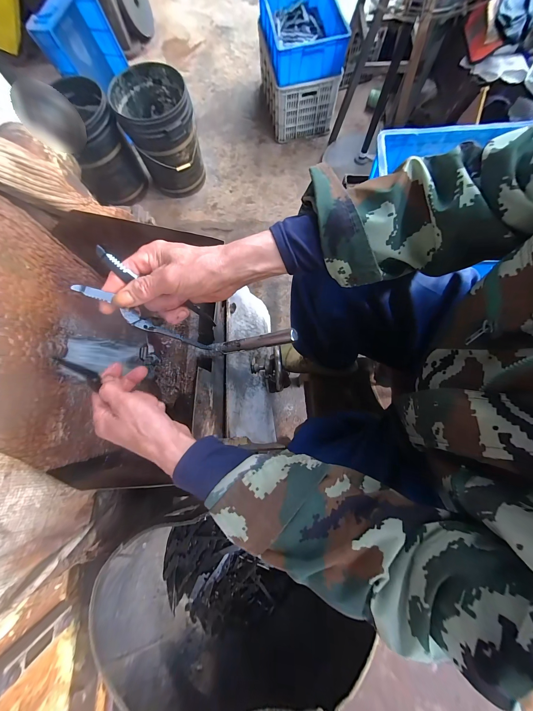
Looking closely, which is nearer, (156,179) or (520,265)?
(520,265)

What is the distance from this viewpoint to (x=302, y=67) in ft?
4.095

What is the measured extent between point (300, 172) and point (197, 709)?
81.59 inches

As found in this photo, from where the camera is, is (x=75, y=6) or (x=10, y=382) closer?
(x=10, y=382)

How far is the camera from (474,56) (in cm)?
106.8

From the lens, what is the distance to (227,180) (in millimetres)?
1580

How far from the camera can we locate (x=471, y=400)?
0.722ft

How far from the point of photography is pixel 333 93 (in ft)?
4.548

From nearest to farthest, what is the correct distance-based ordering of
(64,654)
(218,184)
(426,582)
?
(426,582) < (64,654) < (218,184)

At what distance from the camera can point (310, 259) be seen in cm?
27.8

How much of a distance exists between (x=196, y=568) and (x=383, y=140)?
1.010 m

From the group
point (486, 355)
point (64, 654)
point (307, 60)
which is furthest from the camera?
point (307, 60)

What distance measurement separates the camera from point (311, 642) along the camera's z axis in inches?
16.66

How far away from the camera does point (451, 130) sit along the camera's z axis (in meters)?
0.563

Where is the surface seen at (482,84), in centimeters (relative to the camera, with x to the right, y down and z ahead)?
(94.0, -117.4, 107.1)

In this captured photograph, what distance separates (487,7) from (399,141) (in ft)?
3.465

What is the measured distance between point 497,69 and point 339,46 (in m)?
0.708

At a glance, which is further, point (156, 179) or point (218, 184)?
point (218, 184)

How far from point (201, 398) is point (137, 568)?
0.369m

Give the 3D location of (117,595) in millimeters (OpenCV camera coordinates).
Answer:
(-253, 407, 418)

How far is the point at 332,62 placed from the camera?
1264 millimetres

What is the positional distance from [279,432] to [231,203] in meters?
1.385

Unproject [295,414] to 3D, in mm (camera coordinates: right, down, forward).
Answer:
(146, 297, 1240)
